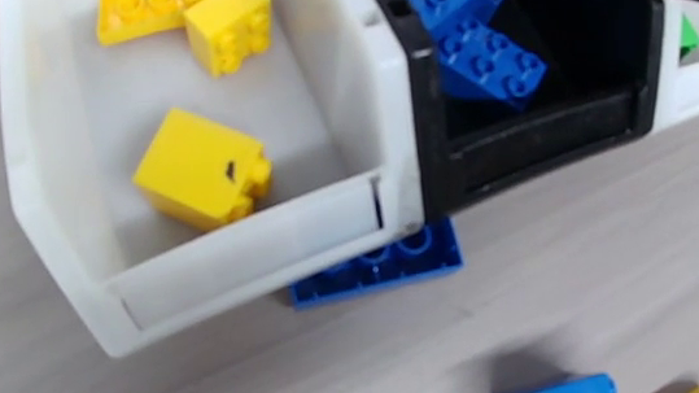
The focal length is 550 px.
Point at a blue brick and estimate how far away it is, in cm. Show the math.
Pixel: (426, 254)
Endpoints: (291, 298), (456, 243)
Size in pixels = √((456 − 291)² + (298 − 243)²) = 174 px
Real size ≈ 6.4 cm
Depth = focal length × real size / size in pixels = 550 × 6.4 / 174 = 20.2 cm
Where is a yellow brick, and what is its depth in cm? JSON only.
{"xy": [227, 25], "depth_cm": 19.4}
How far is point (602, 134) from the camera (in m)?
0.208
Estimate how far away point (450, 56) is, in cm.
21.4
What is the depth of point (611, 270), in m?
0.237
